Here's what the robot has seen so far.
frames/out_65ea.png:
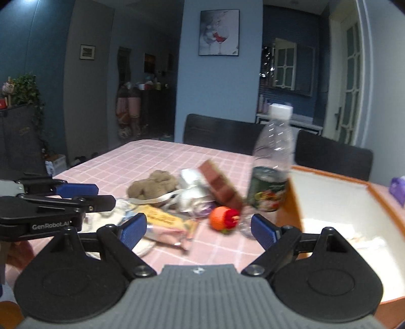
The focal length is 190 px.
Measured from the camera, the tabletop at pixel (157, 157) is 64.6 centimeters away.
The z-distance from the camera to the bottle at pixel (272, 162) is 25.1 centimeters.
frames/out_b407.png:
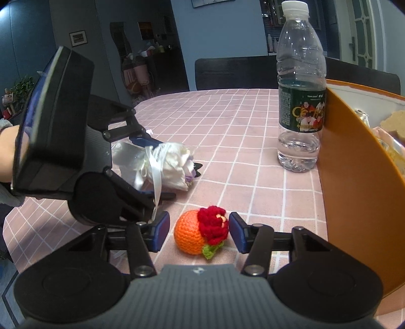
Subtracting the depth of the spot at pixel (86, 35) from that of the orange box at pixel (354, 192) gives -157.2 centimeters.
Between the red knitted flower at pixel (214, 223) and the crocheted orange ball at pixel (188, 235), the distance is 2.5 centimeters.
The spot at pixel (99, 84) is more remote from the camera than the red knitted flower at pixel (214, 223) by 202.1 centimeters.
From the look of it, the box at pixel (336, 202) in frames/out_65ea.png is 31.7 centimeters from the camera.
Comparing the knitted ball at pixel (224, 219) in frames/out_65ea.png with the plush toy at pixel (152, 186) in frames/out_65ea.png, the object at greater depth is the plush toy.
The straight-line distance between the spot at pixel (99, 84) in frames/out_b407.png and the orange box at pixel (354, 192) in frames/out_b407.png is 283.5 centimeters.
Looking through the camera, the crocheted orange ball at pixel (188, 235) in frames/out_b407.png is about 15.5 centimeters away.
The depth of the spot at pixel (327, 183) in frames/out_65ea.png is 31.2 centimeters.
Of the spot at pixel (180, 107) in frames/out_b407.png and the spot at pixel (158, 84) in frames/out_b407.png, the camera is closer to the spot at pixel (180, 107) in frames/out_b407.png.
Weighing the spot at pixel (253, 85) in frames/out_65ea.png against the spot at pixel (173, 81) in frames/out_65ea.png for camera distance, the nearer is the spot at pixel (253, 85) in frames/out_65ea.png.
